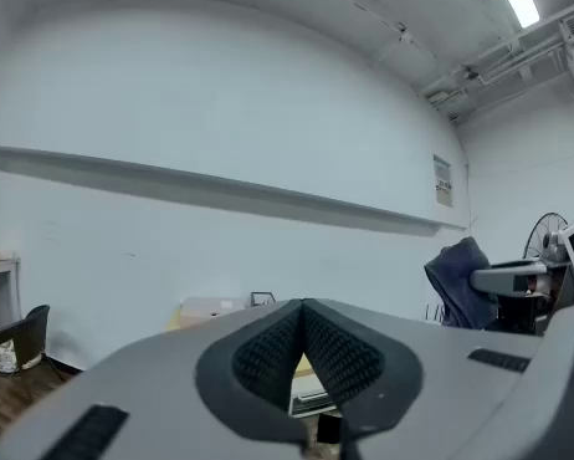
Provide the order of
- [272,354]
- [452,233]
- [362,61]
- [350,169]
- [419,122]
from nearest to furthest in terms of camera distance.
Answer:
[272,354], [350,169], [362,61], [419,122], [452,233]

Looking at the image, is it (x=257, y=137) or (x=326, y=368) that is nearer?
(x=326, y=368)

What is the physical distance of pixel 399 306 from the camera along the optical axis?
1537 millimetres

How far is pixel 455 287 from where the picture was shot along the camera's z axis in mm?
195

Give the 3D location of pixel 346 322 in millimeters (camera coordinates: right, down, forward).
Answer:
(27, 45, 83)

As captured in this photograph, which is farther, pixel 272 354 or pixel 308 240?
pixel 308 240

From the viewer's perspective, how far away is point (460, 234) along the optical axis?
1924mm

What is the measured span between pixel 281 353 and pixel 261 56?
1583 millimetres

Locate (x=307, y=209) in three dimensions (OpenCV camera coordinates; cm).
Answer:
(13.8, -13.8, 125.2)

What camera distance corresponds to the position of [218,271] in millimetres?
1081

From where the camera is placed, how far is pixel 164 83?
820 mm

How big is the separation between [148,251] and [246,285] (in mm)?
610

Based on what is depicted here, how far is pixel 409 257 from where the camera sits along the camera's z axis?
157.4 cm

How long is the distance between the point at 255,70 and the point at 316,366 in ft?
4.812

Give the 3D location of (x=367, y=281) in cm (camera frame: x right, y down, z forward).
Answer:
(63.3, 42.2, 140.9)

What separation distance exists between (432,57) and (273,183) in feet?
7.240

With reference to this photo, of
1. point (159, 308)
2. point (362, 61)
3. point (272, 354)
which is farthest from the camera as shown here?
point (362, 61)

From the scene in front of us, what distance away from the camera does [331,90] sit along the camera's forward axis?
1173 millimetres

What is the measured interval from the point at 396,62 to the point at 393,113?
0.726m

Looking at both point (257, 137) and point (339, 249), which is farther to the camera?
point (339, 249)

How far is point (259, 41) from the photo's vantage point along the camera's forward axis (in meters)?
0.996

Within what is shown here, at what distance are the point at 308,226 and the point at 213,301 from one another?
0.745m

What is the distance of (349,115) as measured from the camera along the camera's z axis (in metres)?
1.216
